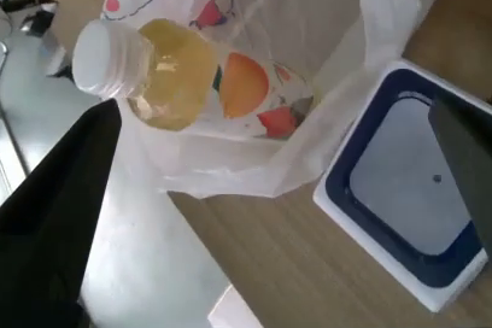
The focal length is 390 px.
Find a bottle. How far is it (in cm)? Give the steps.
Location: (197, 88)
Opposite edges: (172, 129), (207, 41)
Size in pixels = √((207 − 172)² + (129 − 41)²) = 95 px
Real size ≈ 5.3 cm
Distance from the camera = focal length × real size / size in pixels = 390 × 5.3 / 95 = 21.8 cm
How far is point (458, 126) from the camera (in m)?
0.102
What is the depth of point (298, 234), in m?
0.285
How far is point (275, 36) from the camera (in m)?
0.323
